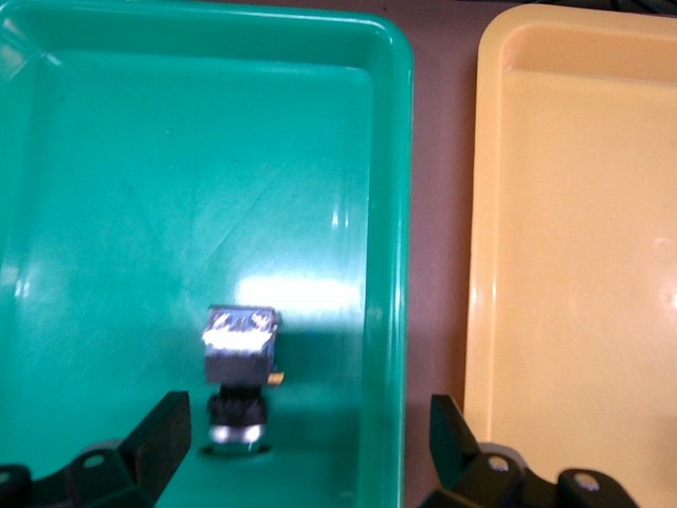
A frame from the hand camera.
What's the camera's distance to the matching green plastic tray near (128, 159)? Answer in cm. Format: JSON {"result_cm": 24.7}
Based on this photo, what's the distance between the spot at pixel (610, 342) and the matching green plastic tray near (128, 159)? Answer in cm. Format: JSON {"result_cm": 31.0}
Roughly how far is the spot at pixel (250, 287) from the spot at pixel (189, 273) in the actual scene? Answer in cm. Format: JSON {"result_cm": 3.6}
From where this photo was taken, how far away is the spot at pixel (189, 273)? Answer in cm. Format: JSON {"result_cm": 23.9}
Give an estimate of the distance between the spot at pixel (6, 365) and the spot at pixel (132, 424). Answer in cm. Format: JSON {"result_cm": 7.8}
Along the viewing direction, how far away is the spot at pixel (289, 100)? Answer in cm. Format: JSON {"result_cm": 25.7}
